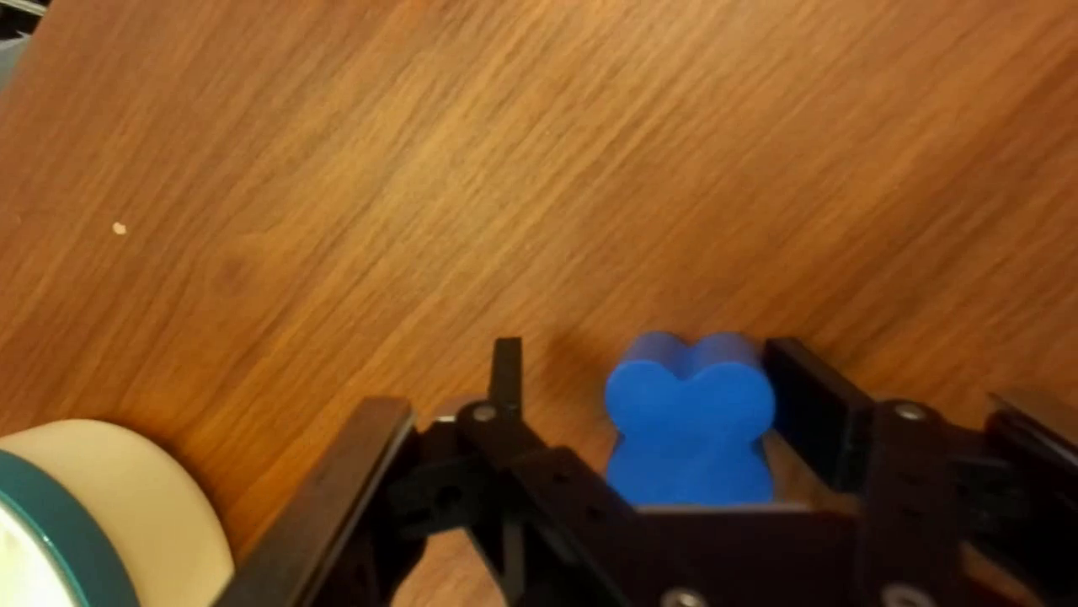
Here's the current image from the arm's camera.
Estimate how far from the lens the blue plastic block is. I'd estimate 5.6 inches.
